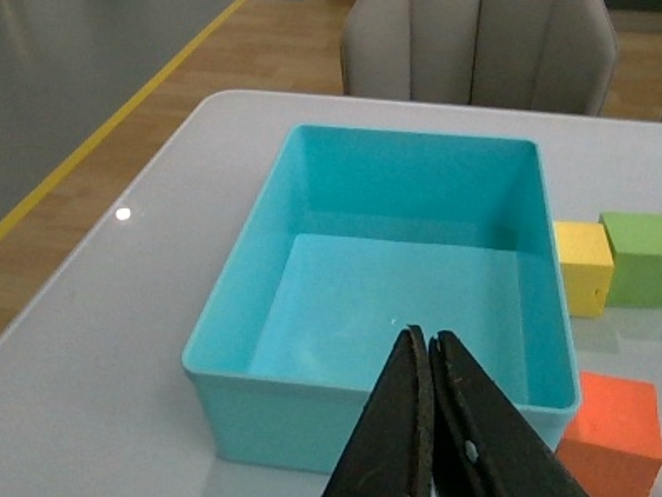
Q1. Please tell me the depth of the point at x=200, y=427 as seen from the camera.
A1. Approximately 49.3 centimetres

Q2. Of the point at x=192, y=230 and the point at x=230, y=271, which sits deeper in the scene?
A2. The point at x=192, y=230

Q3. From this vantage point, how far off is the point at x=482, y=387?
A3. Approximately 8.4 centimetres

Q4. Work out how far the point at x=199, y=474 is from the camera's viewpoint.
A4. Approximately 46.4 centimetres

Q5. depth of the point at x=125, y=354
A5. Approximately 55.6 centimetres

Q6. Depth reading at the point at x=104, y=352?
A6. Approximately 55.7 centimetres

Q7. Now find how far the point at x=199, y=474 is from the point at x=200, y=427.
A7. Approximately 3.8 centimetres

